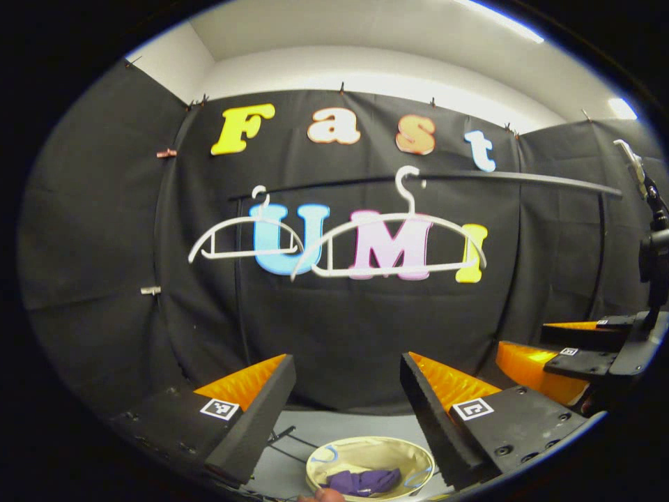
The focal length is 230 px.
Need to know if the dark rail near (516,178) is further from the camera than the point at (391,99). no
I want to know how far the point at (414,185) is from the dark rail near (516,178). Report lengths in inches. approximately 25.7 inches
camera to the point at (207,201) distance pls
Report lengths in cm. approximately 84.4 centimetres
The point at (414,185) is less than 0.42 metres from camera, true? no
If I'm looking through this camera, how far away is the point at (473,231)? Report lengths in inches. approximately 34.6 inches
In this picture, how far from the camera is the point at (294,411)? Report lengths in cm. approximately 93.4 centimetres
